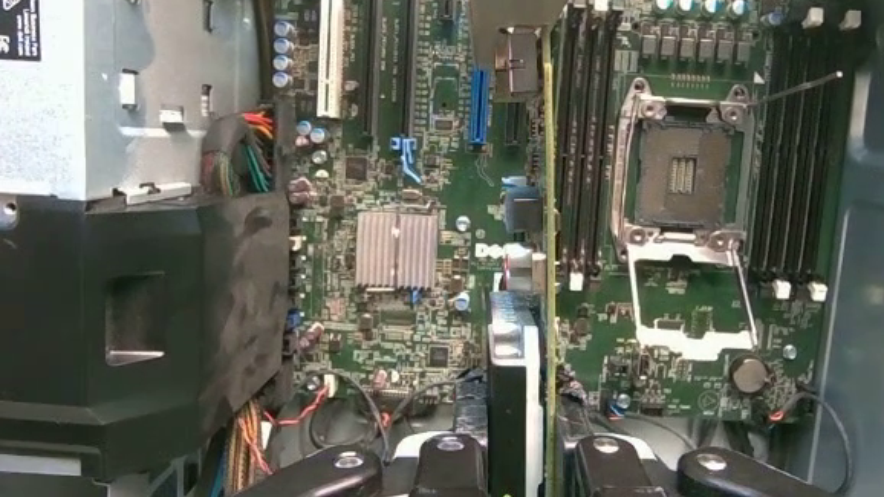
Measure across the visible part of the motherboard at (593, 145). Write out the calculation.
Physical span ≈ 30.4 cm
Edges: (296, 142), (842, 149)
Apparent span = √((842 - 296)² + (149 - 142)²) = 546 px
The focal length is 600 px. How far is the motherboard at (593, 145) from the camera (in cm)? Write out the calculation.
Distance from the camera = focal length · physical span / apparent span = 600 · 30.4 / 546 = 33.4 cm
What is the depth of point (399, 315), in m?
0.35
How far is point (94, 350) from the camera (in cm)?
20.1
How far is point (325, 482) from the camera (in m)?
0.09
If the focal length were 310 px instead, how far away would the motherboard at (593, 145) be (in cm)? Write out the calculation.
Distance from the camera = focal length · physical span / apparent span = 310 · 30.4 / 546 = 17.3 cm
